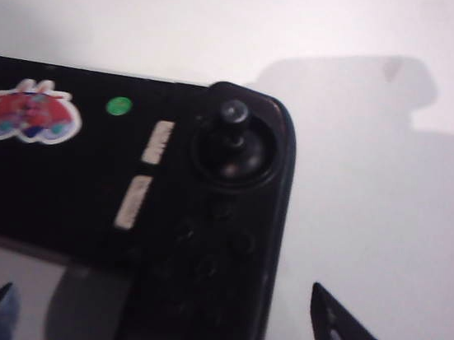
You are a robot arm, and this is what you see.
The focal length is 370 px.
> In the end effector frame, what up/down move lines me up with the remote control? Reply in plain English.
A correction of 0.4 cm up.
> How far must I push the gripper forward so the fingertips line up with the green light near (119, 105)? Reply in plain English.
Estimated 7.4 cm.
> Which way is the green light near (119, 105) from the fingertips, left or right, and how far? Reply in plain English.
Best guess: 2.4 cm to the left.
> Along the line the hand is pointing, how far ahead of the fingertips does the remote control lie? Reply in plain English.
4.0 cm ahead.
